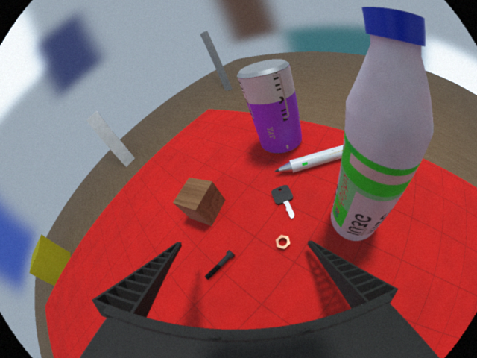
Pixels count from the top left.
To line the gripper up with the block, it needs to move 5 cm left.
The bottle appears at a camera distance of 5 cm.
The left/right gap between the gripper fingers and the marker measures 9 cm right.
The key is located 8 cm from the end effector's fingertips.
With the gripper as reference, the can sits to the right.
